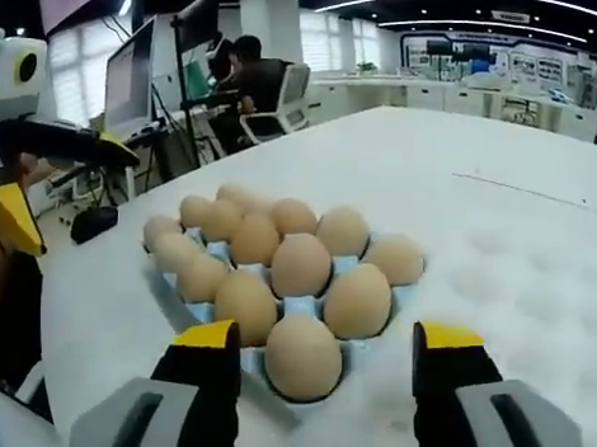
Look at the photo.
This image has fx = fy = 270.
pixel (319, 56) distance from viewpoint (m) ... 5.077
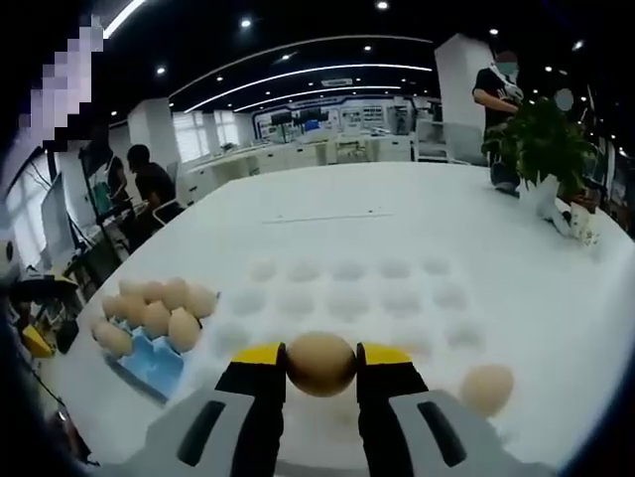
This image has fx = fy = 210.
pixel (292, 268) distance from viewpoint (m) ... 0.263
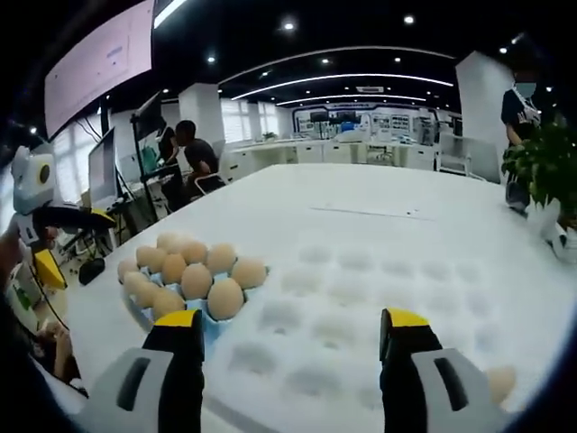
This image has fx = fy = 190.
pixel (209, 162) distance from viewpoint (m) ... 1.766
